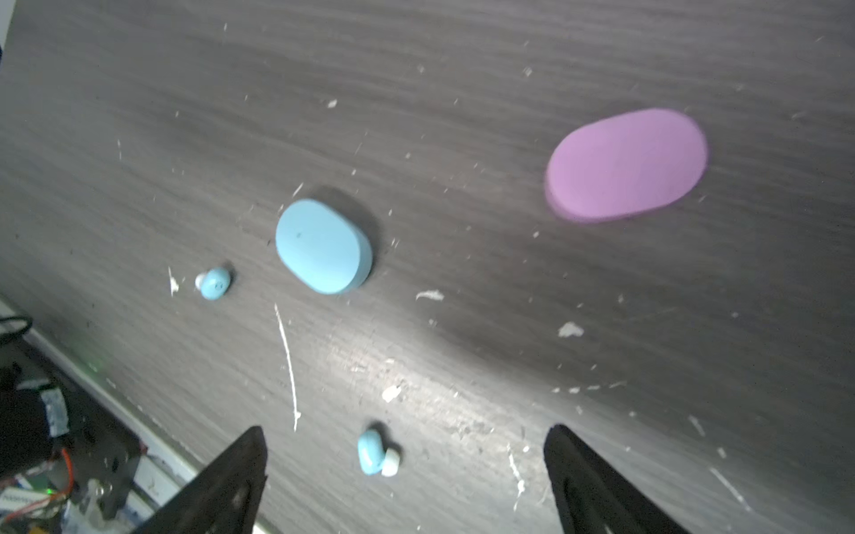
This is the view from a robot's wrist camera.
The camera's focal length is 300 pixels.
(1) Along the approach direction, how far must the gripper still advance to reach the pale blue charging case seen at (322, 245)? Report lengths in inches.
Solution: Around 3.6 in forward.
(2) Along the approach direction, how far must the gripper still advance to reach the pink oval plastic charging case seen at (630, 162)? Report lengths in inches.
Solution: Around 2.8 in forward.
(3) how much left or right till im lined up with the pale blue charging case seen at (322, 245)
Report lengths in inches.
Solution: Probably 2.0 in left.
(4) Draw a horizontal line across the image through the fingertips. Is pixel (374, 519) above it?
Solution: No.
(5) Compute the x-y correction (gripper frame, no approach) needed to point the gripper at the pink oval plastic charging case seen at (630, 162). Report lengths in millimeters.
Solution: Go 92 mm right and 69 mm up.
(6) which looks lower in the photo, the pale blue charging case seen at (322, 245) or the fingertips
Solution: In the photo, the fingertips appear lower than the pale blue charging case seen at (322, 245).
